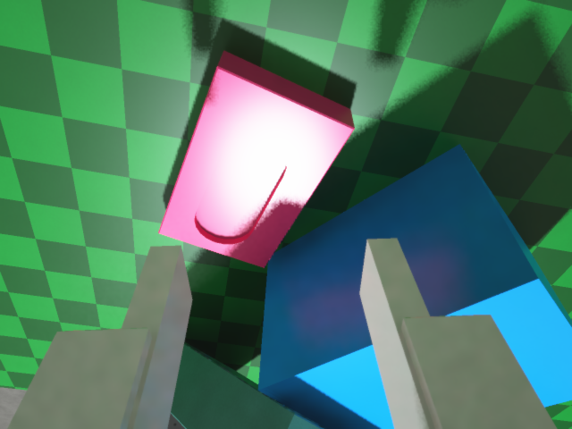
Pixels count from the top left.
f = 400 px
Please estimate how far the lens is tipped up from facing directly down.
41 deg
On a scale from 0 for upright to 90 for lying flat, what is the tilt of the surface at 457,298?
0 deg
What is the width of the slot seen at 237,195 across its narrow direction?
25 mm
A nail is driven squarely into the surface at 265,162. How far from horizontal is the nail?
90 deg
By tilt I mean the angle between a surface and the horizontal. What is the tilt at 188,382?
90 deg
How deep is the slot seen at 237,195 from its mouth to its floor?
3 mm
